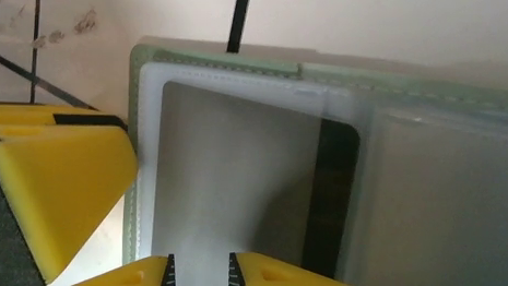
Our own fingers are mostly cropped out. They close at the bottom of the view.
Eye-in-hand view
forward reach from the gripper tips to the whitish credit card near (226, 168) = 1.0in
